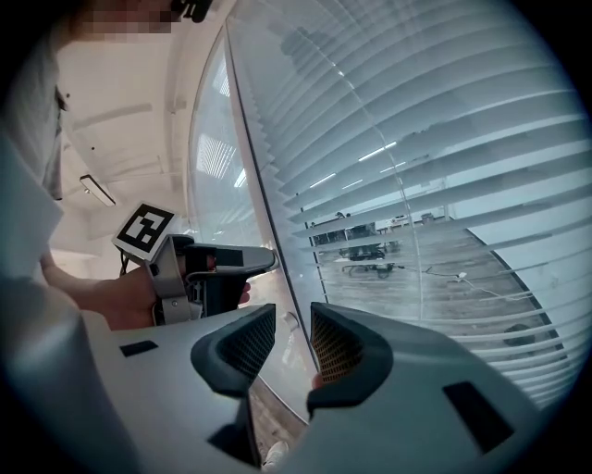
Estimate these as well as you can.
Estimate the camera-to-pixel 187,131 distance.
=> Roughly 974mm from the viewpoint.
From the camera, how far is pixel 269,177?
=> Around 223mm.
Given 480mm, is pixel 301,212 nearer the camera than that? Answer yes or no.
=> yes
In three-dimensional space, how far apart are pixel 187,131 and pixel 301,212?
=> Around 1621mm.
